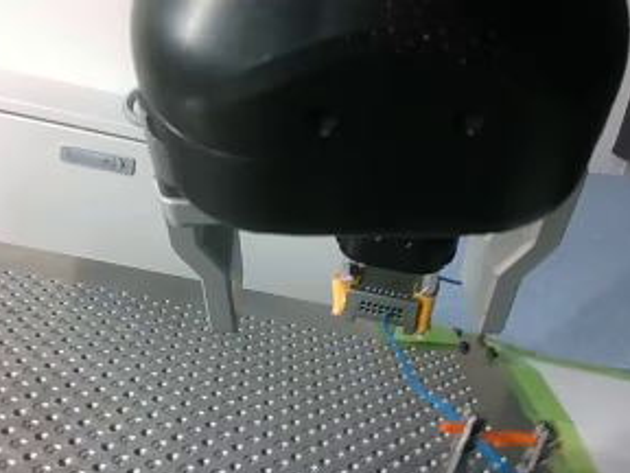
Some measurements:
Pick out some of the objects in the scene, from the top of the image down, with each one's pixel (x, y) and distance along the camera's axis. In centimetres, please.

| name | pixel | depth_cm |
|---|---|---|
| orange clip | [342, 285] | 42.1 |
| orange clip | [425, 314] | 41.6 |

